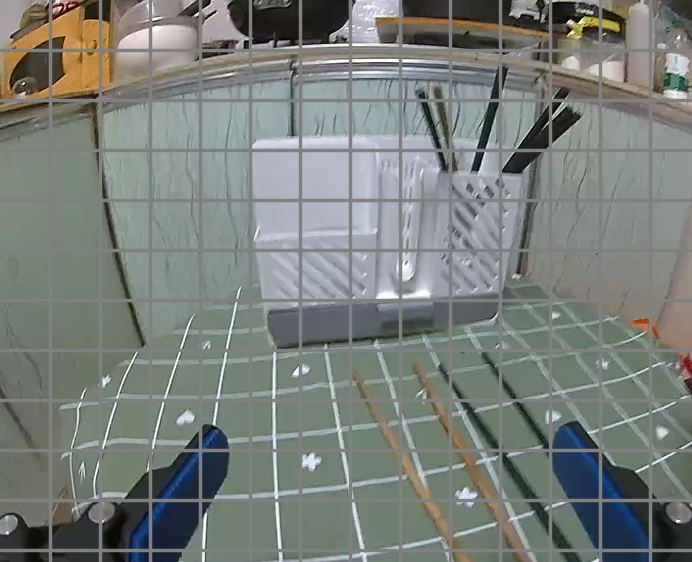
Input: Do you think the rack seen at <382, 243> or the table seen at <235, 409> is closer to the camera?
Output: the table
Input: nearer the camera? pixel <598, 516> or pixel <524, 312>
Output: pixel <598, 516>
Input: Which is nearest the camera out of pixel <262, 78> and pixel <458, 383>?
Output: pixel <458, 383>
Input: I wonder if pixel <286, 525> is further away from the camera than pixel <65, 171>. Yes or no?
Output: no
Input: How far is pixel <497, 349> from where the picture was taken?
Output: 356 mm
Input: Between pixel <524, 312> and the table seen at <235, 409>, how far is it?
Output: 330 mm
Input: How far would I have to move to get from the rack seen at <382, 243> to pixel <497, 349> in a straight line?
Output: 151 mm
